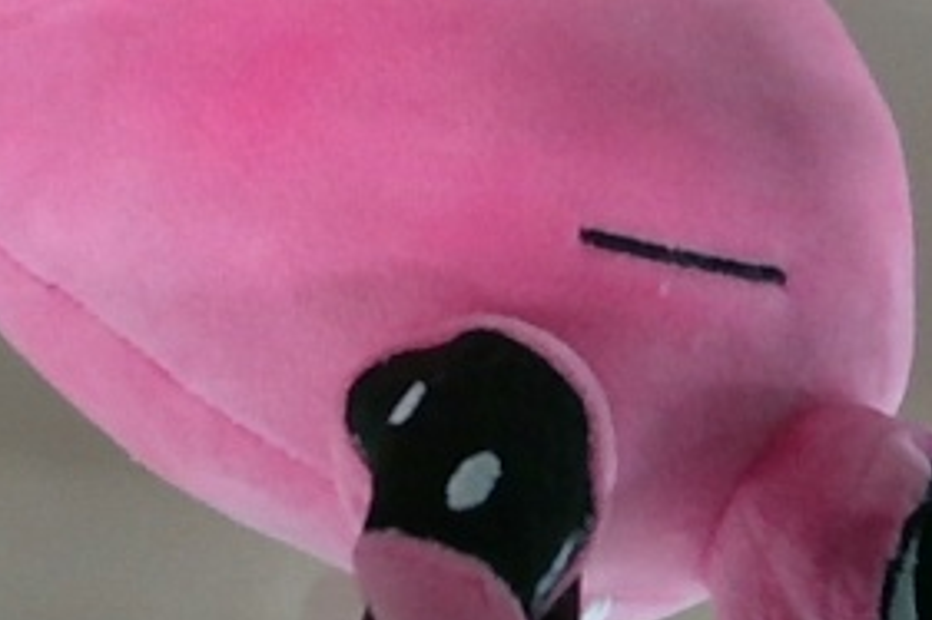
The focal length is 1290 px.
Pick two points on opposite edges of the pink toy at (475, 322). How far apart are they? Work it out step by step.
True size ≈ 12.4 cm
Endpoints: (108, 427), (906, 200)
Size in the image = sqrt((906 - 108)^2 + (427 - 200)^2) = 830 px
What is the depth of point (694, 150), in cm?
18.3
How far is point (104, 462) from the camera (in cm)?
58.3
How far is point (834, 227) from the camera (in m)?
0.190
